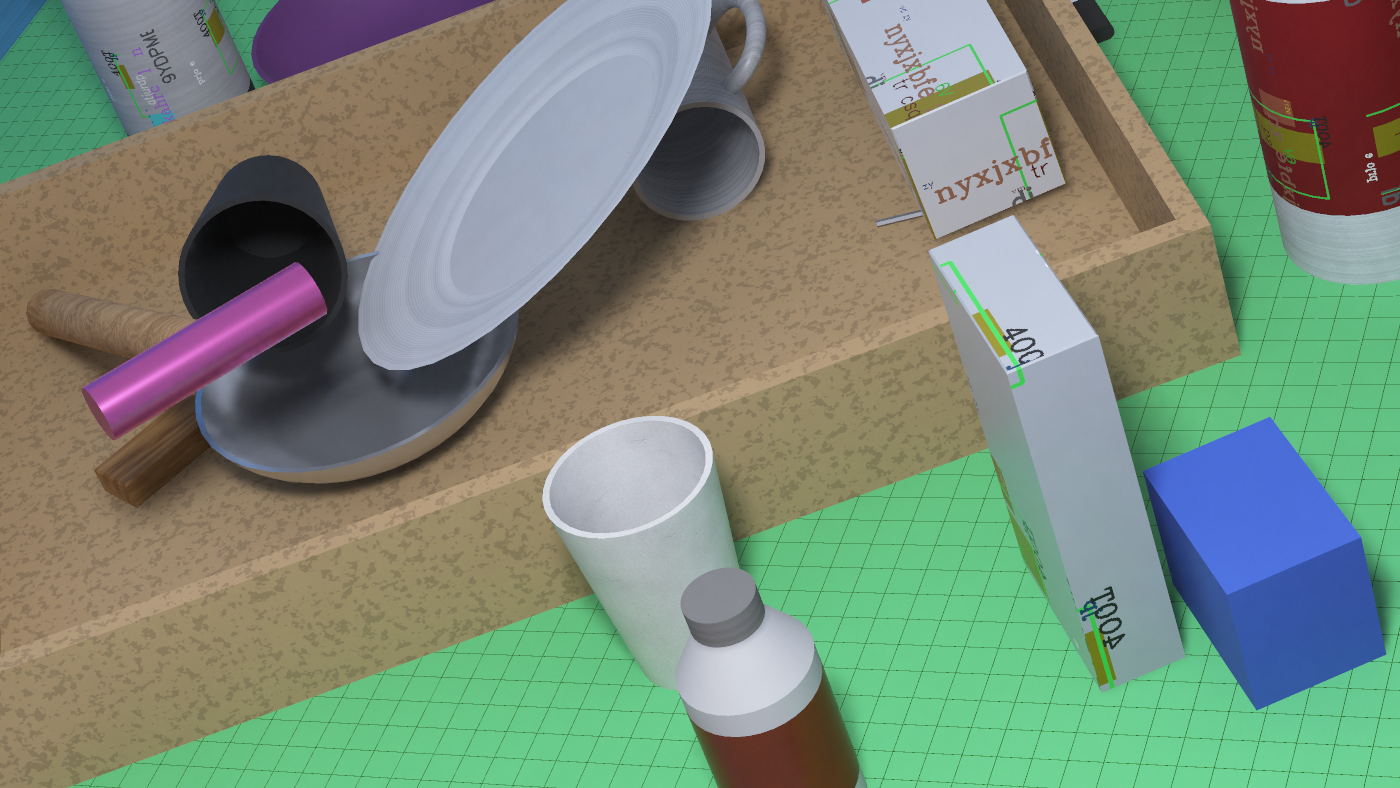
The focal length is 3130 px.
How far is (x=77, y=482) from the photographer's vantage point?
1.577m

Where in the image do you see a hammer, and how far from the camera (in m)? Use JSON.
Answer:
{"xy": [173, 342], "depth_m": 1.369}

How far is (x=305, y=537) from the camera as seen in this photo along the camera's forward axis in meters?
1.490

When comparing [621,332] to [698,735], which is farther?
[621,332]

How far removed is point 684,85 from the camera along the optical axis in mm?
1421

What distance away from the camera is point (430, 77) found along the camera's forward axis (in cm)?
168.1

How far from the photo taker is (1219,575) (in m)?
1.206

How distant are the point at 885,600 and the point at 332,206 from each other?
1.614 ft

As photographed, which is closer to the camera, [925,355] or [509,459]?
[925,355]

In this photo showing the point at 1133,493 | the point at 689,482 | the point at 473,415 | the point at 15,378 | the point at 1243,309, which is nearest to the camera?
the point at 1133,493

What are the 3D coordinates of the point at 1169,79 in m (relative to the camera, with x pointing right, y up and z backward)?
(0.236, 0.158, -1.575)

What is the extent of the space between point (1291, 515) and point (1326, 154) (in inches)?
8.58

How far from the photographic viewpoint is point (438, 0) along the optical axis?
183.0cm

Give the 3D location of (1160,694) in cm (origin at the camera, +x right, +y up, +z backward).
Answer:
(18.5, -12.1, -125.8)

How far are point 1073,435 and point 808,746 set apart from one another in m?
0.159

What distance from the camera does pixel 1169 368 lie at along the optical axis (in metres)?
1.397

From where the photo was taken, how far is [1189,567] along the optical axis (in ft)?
4.103

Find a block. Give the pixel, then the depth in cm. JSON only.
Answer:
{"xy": [1265, 562], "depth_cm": 120.5}

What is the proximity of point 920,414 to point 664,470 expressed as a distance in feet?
0.410
